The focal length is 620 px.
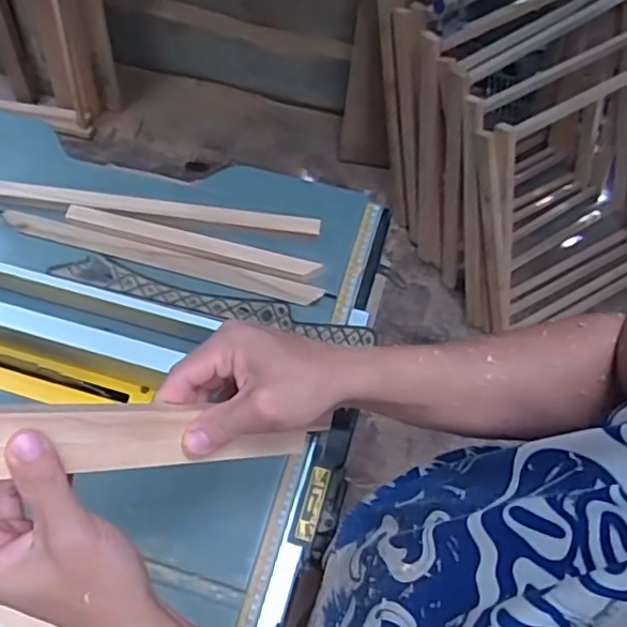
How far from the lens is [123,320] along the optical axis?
71.3 cm

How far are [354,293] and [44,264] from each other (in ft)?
1.257

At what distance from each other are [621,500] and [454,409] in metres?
0.154

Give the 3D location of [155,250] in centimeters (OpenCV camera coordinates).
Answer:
(-19.4, -7.5, 76.3)

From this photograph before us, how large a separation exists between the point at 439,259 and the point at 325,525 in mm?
1352

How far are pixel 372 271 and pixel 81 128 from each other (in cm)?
161.8

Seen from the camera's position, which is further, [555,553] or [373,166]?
[373,166]

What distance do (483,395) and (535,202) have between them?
174.2cm

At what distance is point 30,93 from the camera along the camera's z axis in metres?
2.111

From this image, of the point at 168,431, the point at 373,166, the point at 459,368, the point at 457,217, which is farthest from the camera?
the point at 373,166

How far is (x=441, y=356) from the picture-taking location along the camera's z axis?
1.392ft

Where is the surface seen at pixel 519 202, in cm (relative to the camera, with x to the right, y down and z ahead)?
(63.0, -33.1, 203.0)

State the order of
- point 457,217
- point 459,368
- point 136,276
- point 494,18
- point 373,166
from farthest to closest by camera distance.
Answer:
1. point 373,166
2. point 457,217
3. point 494,18
4. point 136,276
5. point 459,368

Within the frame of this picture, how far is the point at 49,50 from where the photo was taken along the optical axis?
2013 mm

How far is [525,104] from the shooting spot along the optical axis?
1514mm

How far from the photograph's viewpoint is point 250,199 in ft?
2.621

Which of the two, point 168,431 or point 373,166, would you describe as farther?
point 373,166

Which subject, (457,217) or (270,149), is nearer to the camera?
(457,217)

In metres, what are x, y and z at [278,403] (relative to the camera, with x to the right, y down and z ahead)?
(-0.022, 0.056, 0.375)

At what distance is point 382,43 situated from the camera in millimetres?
1633

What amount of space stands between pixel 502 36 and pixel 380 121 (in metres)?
0.408

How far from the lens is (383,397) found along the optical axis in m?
0.413

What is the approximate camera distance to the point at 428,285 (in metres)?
1.885
